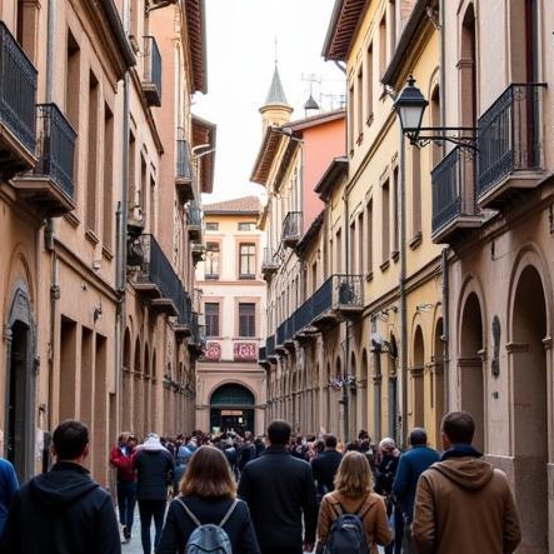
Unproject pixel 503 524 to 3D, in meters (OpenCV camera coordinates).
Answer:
(1.31, 1.43, 8.40)

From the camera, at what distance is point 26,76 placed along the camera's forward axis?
608 inches

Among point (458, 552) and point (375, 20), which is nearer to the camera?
point (458, 552)

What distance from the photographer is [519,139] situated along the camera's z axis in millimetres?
15827

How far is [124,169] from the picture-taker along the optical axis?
88.7 ft

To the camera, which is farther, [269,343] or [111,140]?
[269,343]

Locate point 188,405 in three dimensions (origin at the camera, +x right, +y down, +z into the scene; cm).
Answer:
(-373, 541, 6109)

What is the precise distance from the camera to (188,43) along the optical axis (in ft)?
158

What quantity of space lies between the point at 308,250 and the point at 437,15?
29677mm

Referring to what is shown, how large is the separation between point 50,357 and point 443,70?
722cm

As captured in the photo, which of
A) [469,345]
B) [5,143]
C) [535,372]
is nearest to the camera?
[5,143]

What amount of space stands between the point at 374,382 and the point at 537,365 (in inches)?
609

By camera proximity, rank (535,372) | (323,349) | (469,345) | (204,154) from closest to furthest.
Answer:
1. (535,372)
2. (469,345)
3. (323,349)
4. (204,154)

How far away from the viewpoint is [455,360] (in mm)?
20587

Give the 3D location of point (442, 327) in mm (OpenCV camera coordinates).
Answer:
(2603, 786, 22857)

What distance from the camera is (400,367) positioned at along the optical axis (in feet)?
89.5

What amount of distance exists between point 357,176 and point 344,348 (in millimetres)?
4756

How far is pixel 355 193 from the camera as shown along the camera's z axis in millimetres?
37288

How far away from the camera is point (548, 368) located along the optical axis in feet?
50.3

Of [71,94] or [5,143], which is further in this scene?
[71,94]

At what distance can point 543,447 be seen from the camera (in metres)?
16.7

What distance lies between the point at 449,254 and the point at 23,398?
22.5ft

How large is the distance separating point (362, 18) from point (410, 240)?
10.8m
